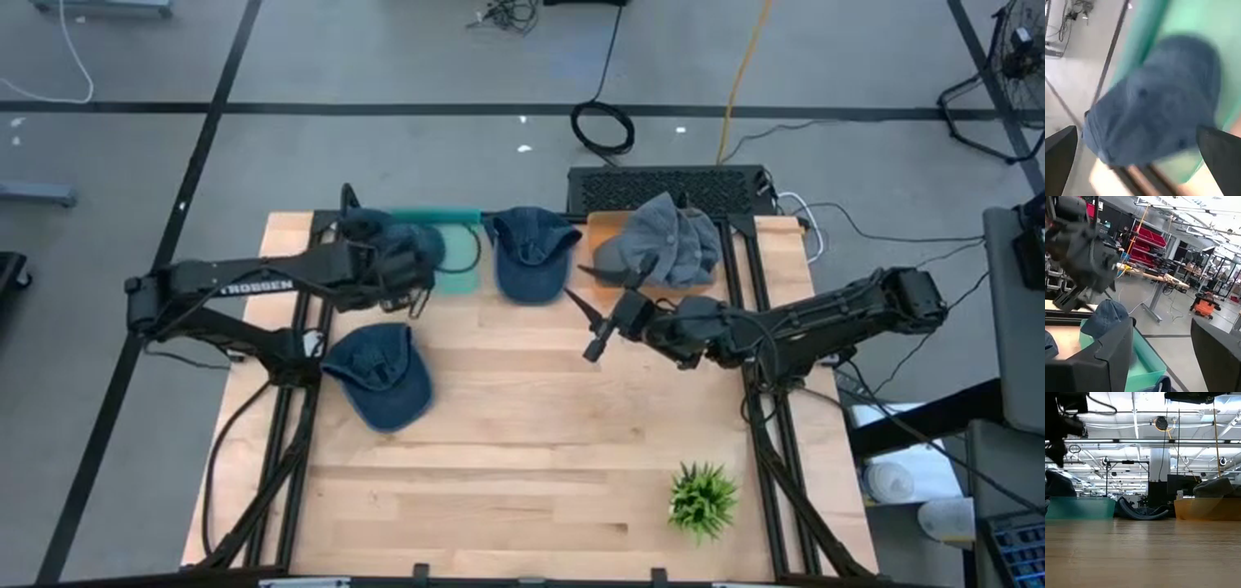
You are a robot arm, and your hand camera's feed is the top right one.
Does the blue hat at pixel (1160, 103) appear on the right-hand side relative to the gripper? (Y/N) Y
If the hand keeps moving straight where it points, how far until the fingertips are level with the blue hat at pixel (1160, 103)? 0.052 m
